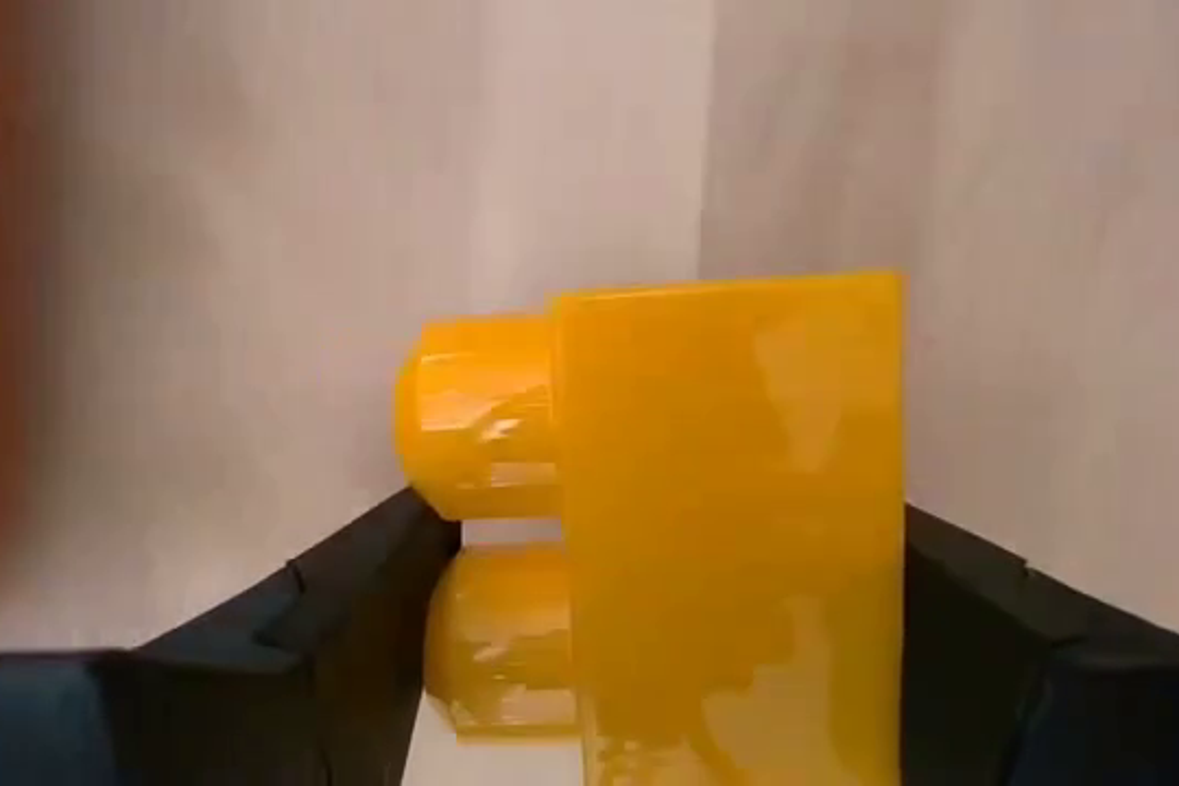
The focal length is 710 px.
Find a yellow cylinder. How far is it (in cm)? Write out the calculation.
Location: (477, 439)
Opposite edges: (469, 320), (478, 517)
Apparent size = sqrt((478 - 469)**2 + (517 - 320)**2) = 197 px
True size ~ 2.4 cm
Depth = focal length * true size / apparent size = 710 * 2.4 / 197 = 8.6 cm
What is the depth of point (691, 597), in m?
0.076
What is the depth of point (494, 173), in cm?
13.7
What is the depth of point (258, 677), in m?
0.048
